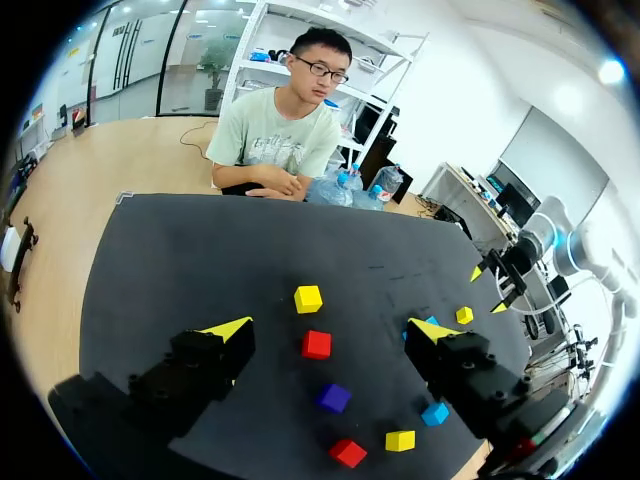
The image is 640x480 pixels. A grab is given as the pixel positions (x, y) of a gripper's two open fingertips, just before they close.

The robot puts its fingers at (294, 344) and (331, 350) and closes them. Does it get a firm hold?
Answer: Yes

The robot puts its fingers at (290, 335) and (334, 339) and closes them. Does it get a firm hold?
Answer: Yes

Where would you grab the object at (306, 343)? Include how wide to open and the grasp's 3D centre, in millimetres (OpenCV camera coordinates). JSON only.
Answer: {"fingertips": [[295, 349], [329, 358]], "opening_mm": 49, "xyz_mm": [-23, 147, 253]}

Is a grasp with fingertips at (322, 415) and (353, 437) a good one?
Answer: No

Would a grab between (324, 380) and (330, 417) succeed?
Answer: Yes

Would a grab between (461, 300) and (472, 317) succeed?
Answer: No

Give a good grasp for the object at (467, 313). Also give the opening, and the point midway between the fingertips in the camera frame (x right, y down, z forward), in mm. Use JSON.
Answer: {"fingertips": [[456, 308], [467, 325]], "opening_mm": 55, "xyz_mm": [324, 179, 420]}

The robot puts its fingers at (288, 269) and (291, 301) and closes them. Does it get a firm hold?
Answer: No

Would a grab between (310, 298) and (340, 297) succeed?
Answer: No

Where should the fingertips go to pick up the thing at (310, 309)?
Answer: [[279, 301], [328, 299]]

